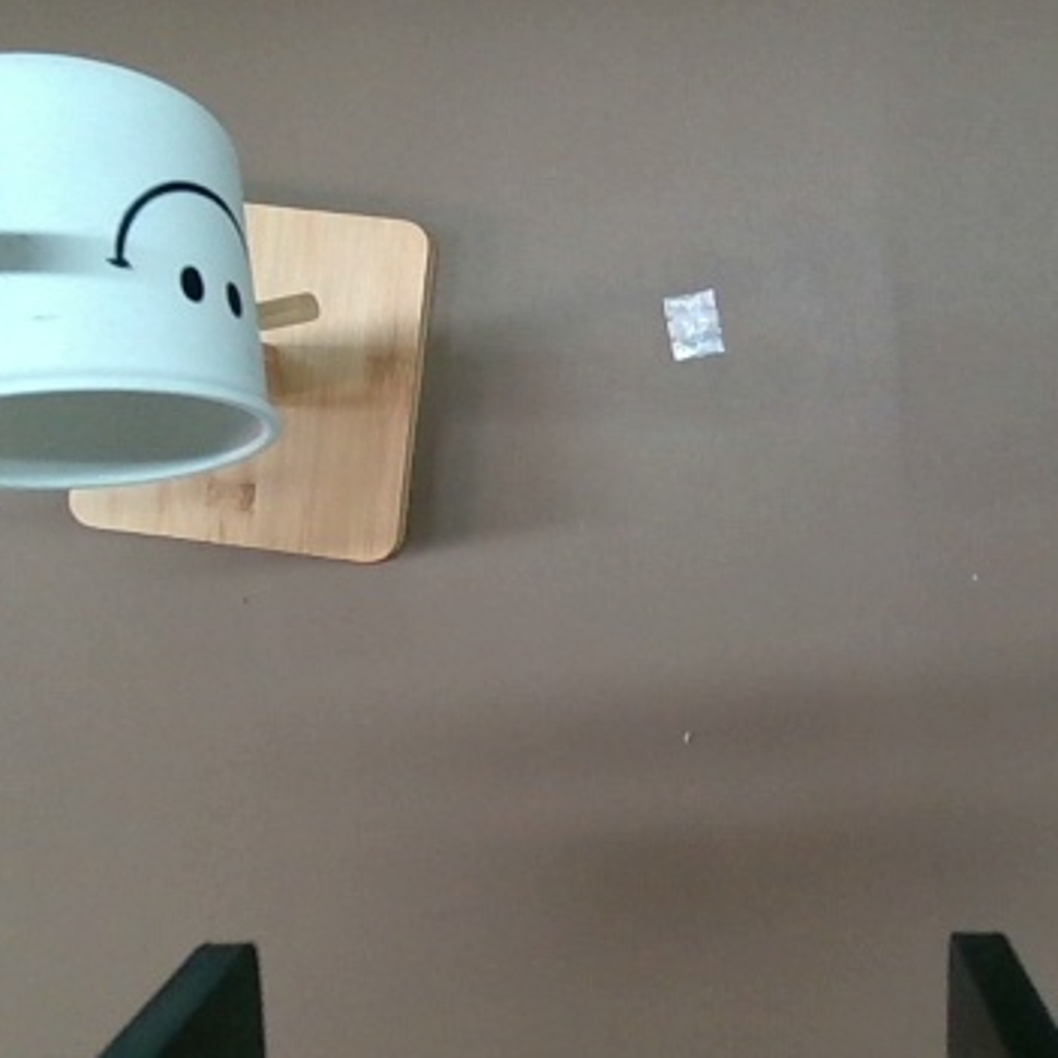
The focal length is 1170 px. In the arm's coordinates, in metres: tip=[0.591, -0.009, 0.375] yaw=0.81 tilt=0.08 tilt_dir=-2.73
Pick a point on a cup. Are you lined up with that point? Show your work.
Cup: at (61, 272)
Where the gripper would land: (722, 607)
Gap right in the image ~ -0.136 m
Gap up in the image ~ 0.116 m
Image right, in the arm's axes = (cos(yaw), sin(yaw)) = (cos(0.81), sin(0.81)) = (0.689, 0.724)
Image up, in the arm's axes = (-sin(yaw), cos(yaw)) = (-0.724, 0.689)
Move = gap right * image right + gap up * image up = -0.136 * (0.689, 0.724) + 0.116 * (-0.724, 0.689) = (-0.178, -0.019) m
Target = tip + move = (0.591, -0.009) + (-0.178, -0.019) = (0.413, -0.028) m
Length of the move = sqrt((-0.178)**2 + (-0.019)**2) = 0.179 m
Lined up (within 0.02 m)? 0.179 >= 0.02, so no
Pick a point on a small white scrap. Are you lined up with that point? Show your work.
Small white scrap: at (689, 323)
Where the gripper would land: (722, 607)
Gap right in the image ~ -0.014 m
Gap up in the image ~ 0.133 m
Image right, in the arm's axes = (cos(yaw), sin(yaw)) = (cos(0.81), sin(0.81)) = (0.689, 0.724)
Image up, in the arm's axes = (-sin(yaw), cos(yaw)) = (-0.724, 0.689)
Move = gap right * image right + gap up * image up = -0.014 * (0.689, 0.724) + 0.133 * (-0.724, 0.689) = (-0.106, 0.082) m
Target = tip + move = (0.591, -0.009) + (-0.106, 0.082) = (0.485, 0.073) m
Length of the move = sqrt((-0.106)**2 + 0.082**2) = 0.134 m
Lined up (within 0.02 m)? 0.134 >= 0.02, so no
